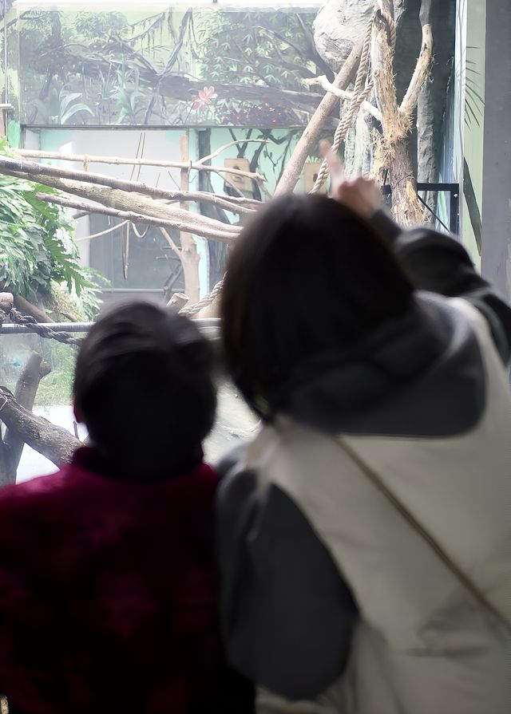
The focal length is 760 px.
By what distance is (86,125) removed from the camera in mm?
8445

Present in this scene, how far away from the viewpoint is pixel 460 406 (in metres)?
0.50

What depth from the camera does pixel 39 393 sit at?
7.78 meters

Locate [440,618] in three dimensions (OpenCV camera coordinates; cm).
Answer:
(13, 18, 51)

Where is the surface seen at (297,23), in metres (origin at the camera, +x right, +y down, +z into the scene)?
(0.45, -3.61, 8.20)

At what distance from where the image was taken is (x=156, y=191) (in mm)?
3361

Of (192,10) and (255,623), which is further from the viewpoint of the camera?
(192,10)

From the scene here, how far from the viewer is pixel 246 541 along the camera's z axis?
0.50m

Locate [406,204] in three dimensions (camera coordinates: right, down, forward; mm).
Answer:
(672, -681, 3389)

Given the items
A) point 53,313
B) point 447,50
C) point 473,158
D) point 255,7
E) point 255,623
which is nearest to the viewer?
point 255,623

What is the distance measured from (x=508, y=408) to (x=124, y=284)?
8.26 meters

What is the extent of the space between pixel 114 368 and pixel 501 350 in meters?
0.32

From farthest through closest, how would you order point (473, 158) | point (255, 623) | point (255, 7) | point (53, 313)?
point (255, 7)
point (53, 313)
point (473, 158)
point (255, 623)

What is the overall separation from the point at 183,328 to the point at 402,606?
0.87ft

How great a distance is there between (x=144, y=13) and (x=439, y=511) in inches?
353

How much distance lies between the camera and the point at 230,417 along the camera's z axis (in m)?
6.49

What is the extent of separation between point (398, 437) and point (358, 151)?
629 cm

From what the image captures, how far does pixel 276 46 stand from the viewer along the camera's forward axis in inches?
328

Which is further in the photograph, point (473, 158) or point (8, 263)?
point (8, 263)

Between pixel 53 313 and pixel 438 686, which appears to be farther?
pixel 53 313

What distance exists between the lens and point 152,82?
8.52 metres

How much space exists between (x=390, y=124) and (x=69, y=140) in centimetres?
597

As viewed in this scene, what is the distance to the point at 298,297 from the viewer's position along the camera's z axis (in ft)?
1.59
